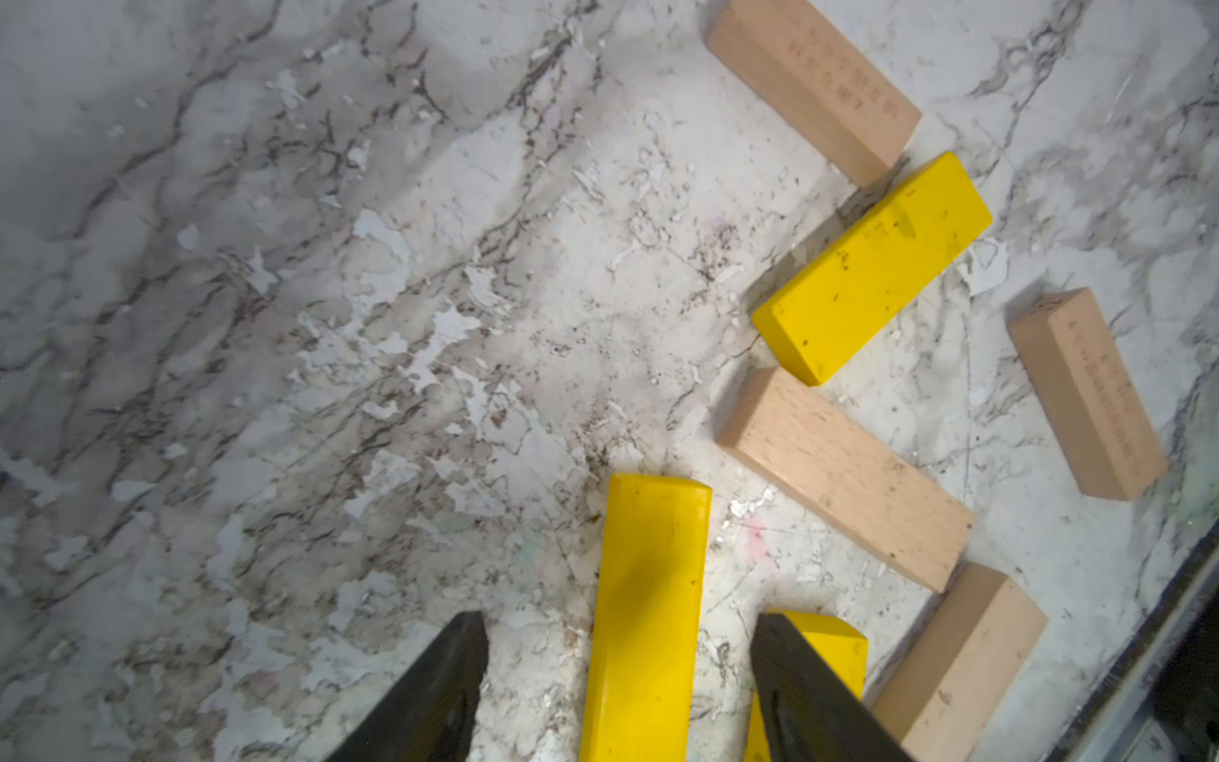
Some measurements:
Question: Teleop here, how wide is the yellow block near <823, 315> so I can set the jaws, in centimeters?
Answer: ~3.1 centimeters

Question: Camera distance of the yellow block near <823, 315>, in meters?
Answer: ~0.138 meters

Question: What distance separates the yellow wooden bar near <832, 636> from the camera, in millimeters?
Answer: ~135 millimeters

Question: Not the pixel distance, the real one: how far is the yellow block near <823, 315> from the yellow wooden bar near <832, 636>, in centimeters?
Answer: ~9.6 centimeters

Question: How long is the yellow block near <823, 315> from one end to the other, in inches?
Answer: ~3.6 inches

